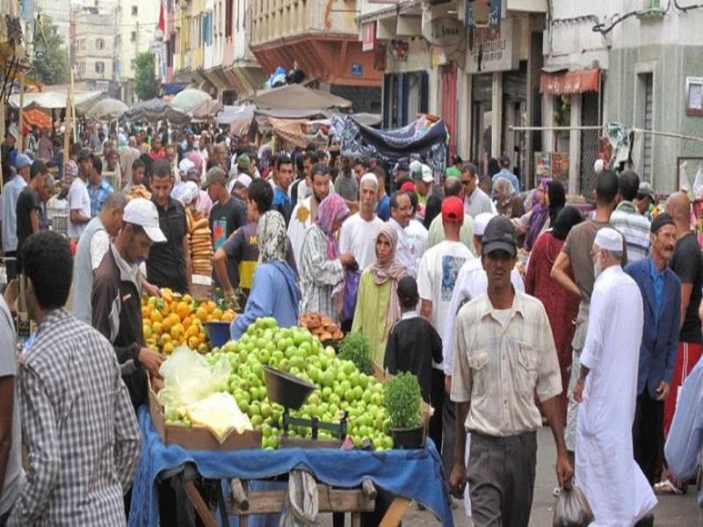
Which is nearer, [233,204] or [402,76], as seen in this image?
[233,204]

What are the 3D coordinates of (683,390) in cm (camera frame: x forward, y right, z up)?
(875, 182, -70)

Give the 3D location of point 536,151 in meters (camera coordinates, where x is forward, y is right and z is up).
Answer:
(26.86, 3.11, 1.89)

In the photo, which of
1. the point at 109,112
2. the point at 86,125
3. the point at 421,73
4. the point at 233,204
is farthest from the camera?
the point at 86,125

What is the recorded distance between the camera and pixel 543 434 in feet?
43.1

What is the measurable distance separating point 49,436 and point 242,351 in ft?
11.1

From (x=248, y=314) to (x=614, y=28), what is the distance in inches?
555

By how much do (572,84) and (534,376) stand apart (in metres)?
16.8

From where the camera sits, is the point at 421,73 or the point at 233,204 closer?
the point at 233,204

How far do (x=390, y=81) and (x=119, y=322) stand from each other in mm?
31552

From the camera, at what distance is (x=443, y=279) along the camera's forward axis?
10.9 metres

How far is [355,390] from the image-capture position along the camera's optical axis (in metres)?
8.21

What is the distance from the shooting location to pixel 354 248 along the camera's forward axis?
1312 cm

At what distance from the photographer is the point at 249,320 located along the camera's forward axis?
9656mm

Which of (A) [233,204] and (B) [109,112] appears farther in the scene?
(B) [109,112]

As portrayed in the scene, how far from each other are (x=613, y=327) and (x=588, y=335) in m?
0.18

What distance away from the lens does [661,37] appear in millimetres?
20828

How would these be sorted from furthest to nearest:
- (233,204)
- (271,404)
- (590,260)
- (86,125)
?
1. (86,125)
2. (233,204)
3. (590,260)
4. (271,404)

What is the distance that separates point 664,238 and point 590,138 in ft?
45.7

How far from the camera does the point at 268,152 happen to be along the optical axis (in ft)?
106

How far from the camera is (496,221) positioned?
25.2 feet

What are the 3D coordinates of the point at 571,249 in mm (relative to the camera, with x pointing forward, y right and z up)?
(11188, 1543, 95)

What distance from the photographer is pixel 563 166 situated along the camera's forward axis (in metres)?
24.2
